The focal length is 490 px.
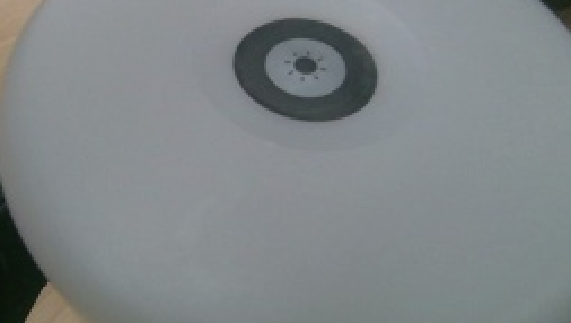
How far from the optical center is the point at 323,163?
0.06 m

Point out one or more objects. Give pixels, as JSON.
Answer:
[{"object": "small black ring", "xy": [303, 66]}]

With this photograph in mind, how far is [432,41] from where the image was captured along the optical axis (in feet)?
0.24

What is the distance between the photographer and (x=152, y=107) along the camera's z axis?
0.06 m

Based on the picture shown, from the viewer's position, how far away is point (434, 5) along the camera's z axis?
0.256ft

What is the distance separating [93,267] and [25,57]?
33 mm

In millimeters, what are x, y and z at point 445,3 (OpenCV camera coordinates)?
(25, -25, 79)

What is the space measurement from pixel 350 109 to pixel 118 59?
0.03 m

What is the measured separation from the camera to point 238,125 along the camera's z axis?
0.06 metres

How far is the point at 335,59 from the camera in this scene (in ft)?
0.23

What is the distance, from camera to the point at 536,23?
0.08m

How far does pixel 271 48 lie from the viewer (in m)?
0.07

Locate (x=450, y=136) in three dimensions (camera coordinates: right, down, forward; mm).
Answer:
(21, -3, 65)

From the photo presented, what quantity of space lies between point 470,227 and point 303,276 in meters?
0.02

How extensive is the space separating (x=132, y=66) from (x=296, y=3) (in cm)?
2.7

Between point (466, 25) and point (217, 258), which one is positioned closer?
point (217, 258)
